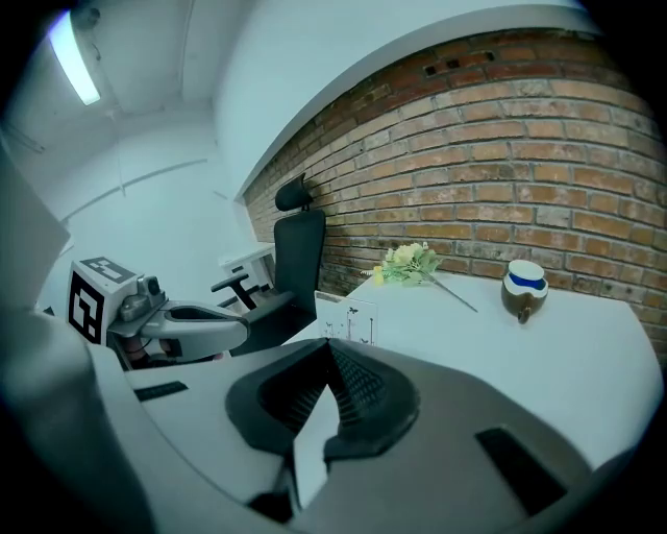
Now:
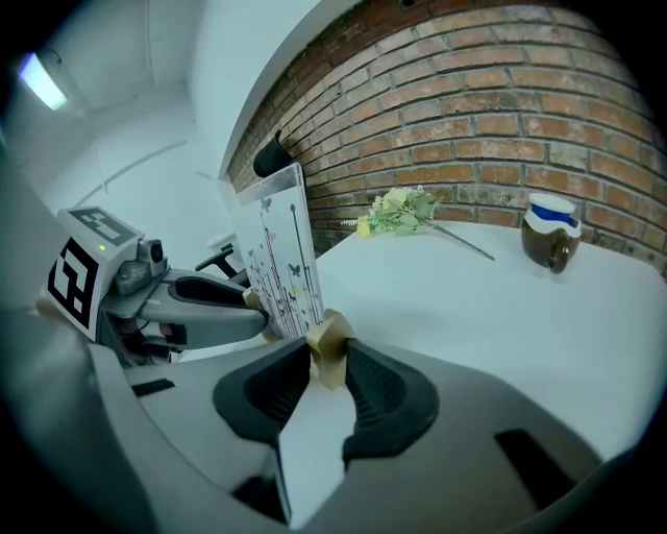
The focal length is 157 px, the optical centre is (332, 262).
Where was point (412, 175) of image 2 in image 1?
[418, 230]
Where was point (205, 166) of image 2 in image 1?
[223, 187]
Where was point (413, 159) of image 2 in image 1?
[420, 216]
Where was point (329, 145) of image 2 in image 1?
[348, 194]
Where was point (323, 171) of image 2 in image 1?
[340, 215]
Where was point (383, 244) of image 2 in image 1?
[393, 292]
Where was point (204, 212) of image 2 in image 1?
[217, 230]
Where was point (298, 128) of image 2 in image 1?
[320, 173]
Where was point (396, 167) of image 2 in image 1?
[406, 221]
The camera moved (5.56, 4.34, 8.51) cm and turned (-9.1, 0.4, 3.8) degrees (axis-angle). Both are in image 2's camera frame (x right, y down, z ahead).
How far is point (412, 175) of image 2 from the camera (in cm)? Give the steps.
Match in image 1: (418, 230)
Lens distortion: too large to triangulate
Depth by eye ≈ 41.1 cm
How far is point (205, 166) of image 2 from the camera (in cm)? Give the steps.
Match in image 1: (223, 187)
Lens distortion: too large to triangulate
Depth by eye ≈ 154.7 cm
